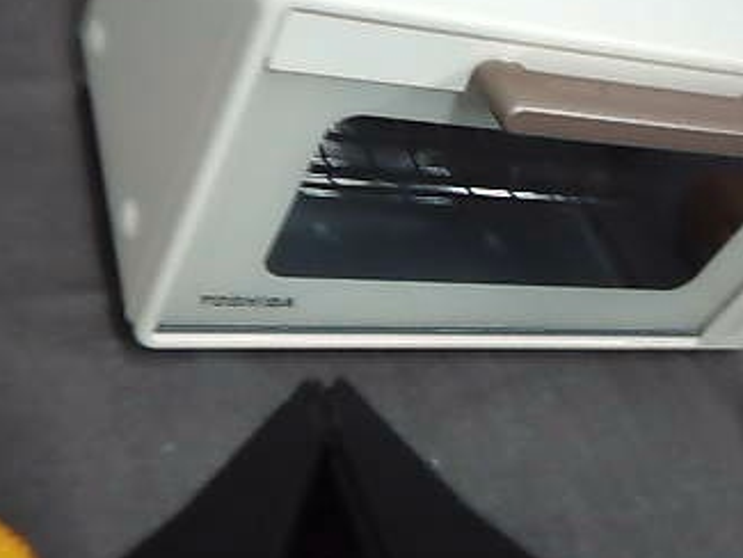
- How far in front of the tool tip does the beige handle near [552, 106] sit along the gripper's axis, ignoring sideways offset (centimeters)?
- 22.8 centimeters
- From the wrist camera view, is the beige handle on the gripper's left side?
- no
